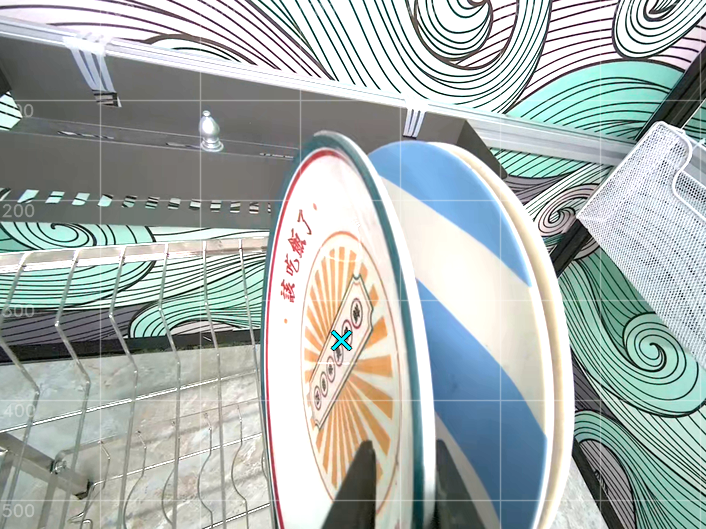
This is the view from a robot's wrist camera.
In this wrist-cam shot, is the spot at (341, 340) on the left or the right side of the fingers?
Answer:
Left
